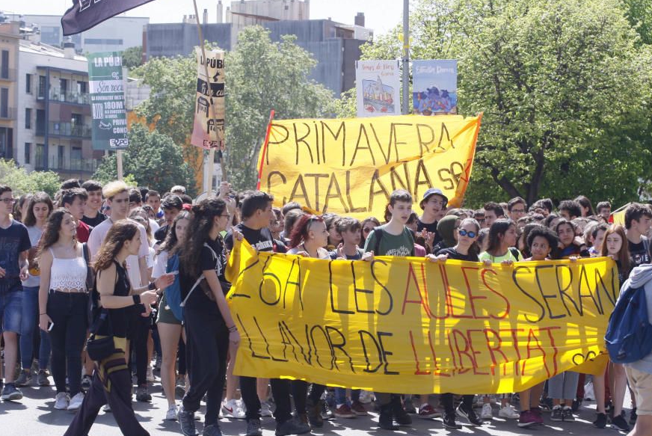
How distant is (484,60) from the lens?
33512 millimetres

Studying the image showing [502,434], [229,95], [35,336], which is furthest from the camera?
[229,95]

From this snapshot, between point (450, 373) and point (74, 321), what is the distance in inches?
135

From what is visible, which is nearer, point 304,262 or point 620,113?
point 304,262

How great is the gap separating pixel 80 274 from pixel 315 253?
2176 mm

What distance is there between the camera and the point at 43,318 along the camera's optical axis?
947 centimetres

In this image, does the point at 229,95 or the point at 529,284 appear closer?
the point at 529,284

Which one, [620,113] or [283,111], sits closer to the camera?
[620,113]

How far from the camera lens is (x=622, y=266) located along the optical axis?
9.48 m

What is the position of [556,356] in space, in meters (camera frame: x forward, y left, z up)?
(9.12, -2.03, -1.22)

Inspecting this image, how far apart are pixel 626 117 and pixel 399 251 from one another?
26.0 metres

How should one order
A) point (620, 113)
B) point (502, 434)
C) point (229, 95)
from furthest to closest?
point (229, 95), point (620, 113), point (502, 434)

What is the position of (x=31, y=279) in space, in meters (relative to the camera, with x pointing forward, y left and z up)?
(10.45, 2.94, -0.61)

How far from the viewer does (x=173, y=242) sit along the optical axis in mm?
8771

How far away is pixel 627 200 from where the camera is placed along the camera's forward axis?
35313 millimetres

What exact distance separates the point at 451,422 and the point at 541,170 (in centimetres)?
2536

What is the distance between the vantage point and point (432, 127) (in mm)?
12744

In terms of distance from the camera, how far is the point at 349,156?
12835 millimetres

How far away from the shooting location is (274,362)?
874cm

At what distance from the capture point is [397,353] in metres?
8.90

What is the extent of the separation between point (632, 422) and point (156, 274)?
15.1 feet

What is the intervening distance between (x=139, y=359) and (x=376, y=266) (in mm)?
2849

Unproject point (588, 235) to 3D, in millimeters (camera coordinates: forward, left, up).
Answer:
(10410, -2637, -172)
